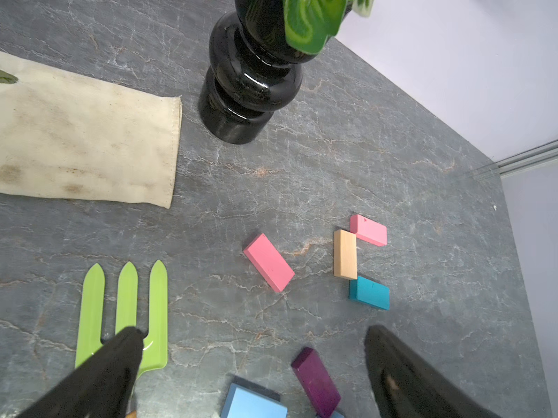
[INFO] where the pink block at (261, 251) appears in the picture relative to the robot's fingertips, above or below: above
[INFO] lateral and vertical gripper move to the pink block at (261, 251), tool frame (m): 0.015 to the right / 0.077 down
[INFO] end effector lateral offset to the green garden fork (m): 0.131 to the left
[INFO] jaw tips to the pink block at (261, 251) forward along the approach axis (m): 0.155
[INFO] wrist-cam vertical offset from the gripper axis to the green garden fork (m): 0.094 down
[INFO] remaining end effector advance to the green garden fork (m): 0.062
